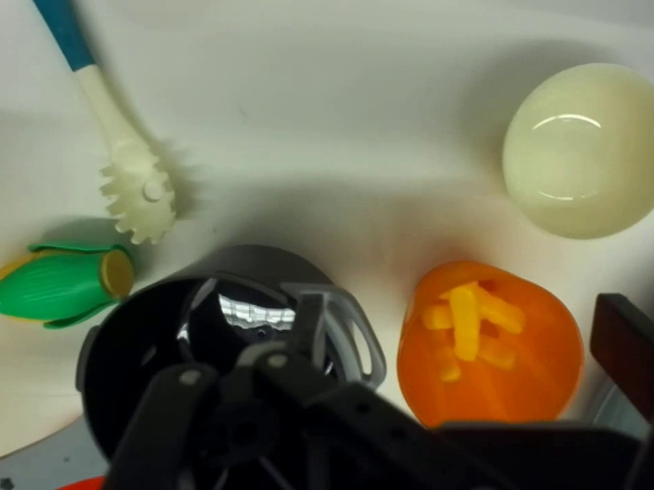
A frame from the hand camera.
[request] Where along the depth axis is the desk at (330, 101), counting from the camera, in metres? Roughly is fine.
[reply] 0.26
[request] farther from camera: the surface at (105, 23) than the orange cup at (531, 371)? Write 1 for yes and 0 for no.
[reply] 1
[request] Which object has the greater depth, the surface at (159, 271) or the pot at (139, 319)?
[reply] surface at (159, 271)
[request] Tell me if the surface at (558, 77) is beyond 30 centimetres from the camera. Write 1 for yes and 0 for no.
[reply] 0
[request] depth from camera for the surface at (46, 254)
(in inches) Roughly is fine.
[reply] 11
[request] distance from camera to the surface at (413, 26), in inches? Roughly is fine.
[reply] 10
